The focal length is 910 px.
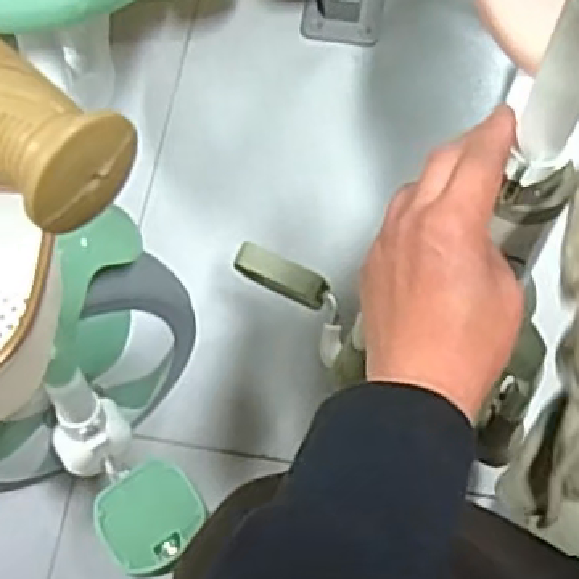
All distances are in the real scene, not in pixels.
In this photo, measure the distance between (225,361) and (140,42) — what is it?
0.340 meters

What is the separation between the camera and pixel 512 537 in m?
0.496

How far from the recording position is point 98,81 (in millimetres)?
778

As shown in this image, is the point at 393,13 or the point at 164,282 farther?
the point at 393,13

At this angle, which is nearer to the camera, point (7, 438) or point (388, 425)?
point (388, 425)

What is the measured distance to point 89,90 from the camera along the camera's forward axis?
768mm

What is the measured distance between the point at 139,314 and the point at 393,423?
331mm

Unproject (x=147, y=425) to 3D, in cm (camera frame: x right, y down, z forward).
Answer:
(-12.0, 11.4, 77.5)

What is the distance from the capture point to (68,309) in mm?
540

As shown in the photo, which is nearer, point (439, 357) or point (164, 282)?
point (439, 357)

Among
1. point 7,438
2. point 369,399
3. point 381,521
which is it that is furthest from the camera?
point 7,438

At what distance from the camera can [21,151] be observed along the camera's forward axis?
0.215 metres

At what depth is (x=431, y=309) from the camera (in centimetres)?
38.3

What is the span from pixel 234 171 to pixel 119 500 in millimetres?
373

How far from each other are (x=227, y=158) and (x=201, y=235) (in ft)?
0.268

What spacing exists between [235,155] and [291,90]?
0.090 meters

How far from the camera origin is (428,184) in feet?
1.345

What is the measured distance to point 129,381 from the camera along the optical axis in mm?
678

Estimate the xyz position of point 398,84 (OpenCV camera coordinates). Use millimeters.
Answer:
(110, -207, 904)

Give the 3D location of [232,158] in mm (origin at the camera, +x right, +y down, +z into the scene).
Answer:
(-54, -125, 855)

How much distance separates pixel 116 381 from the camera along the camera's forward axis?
0.671 meters

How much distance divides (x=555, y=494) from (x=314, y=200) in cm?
45.8

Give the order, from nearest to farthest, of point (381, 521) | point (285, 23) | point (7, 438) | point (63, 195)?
point (63, 195), point (381, 521), point (7, 438), point (285, 23)
